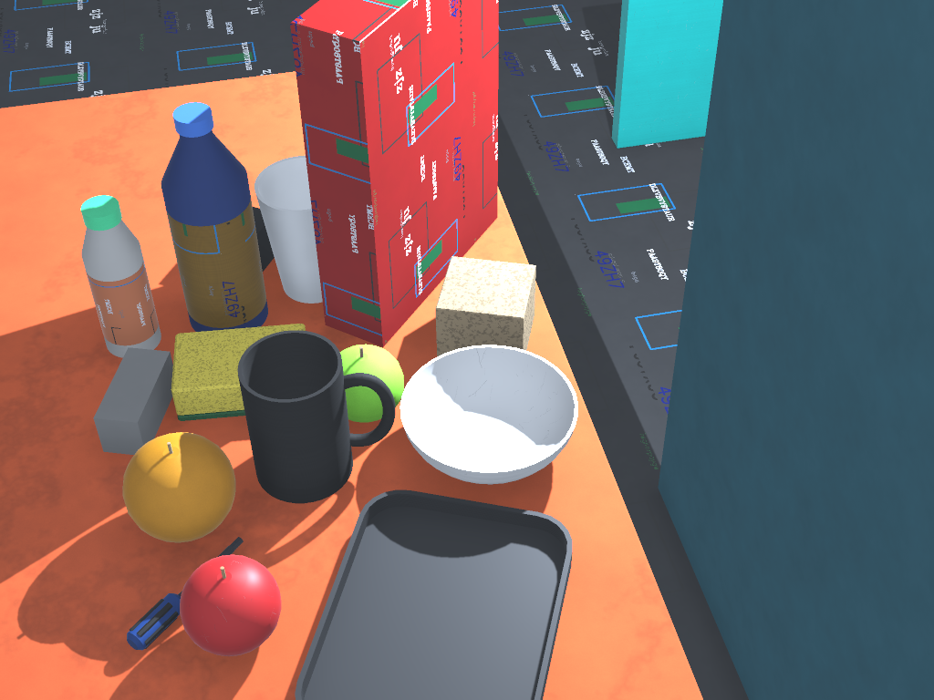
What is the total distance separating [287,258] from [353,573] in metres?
0.31

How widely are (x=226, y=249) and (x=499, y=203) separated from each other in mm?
314

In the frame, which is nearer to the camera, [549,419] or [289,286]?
[549,419]

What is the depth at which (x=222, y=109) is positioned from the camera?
1.41 m

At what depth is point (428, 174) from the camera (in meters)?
1.10

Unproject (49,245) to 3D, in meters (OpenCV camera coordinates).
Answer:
(-0.397, -0.099, 1.245)

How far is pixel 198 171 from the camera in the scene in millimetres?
1037

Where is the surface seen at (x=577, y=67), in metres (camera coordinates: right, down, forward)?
(0.261, -0.664, 3.084)

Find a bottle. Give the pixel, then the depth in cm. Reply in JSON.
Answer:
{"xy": [118, 278], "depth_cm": 107.0}

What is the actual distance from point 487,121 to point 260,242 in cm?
23.3

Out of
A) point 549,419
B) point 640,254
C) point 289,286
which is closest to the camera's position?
point 549,419

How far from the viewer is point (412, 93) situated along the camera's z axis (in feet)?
3.37

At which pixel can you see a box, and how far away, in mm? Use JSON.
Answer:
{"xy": [485, 304], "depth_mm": 1086}

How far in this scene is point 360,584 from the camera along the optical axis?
949mm

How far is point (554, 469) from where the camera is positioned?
40.61 inches

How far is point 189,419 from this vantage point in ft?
3.52

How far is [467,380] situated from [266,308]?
20.7 cm

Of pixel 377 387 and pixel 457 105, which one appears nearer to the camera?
pixel 377 387

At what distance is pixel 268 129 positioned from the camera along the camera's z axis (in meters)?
1.38
